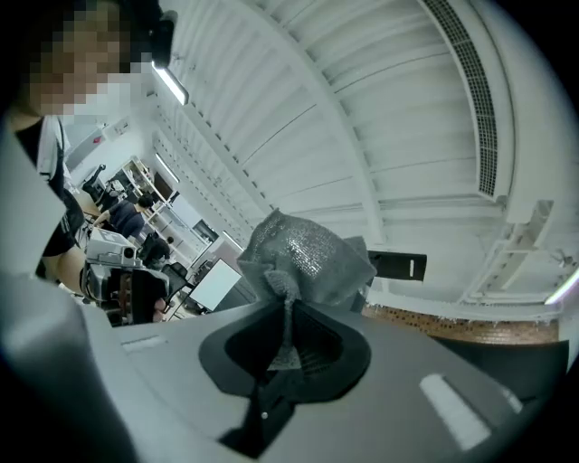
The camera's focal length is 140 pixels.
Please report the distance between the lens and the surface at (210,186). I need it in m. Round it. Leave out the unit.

3.07

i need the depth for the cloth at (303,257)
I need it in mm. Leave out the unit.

115

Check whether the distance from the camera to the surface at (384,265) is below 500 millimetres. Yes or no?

yes

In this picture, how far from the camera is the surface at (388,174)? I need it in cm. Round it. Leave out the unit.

102

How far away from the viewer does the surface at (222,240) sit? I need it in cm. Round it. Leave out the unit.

484

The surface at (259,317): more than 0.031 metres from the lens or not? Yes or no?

yes

